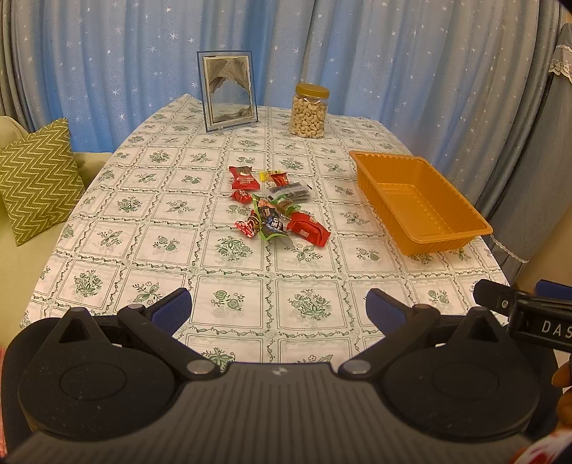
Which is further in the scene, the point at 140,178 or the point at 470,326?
the point at 140,178

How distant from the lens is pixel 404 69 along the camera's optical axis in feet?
2.868

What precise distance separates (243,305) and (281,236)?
0.431ft

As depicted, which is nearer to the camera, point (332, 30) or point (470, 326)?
point (470, 326)

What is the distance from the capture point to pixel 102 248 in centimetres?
34.0

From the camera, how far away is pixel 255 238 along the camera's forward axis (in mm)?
397

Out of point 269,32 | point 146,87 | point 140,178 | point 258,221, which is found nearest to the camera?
point 258,221

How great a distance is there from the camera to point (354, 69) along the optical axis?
85.6 cm

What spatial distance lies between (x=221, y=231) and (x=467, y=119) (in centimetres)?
129.7

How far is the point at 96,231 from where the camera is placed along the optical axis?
1.191 ft

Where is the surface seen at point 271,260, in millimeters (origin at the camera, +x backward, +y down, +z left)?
(-370, 47, 10)

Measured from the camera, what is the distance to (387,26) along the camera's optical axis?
706 millimetres

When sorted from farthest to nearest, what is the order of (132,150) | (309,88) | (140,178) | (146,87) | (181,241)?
(146,87), (309,88), (132,150), (140,178), (181,241)

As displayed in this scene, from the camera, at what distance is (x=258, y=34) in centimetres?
78.9

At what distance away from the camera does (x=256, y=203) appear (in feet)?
1.390

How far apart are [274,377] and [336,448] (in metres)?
0.025

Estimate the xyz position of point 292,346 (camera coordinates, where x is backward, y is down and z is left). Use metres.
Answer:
(-0.274, 0.134, -0.015)

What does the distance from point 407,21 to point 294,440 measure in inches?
46.84

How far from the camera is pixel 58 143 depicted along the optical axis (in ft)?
2.313

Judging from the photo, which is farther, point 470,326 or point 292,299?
point 292,299

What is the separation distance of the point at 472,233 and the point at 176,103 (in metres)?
0.928

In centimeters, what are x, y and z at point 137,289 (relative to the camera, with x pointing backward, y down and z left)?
(-30.2, 8.1, 18.2)

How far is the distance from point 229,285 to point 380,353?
0.282 metres
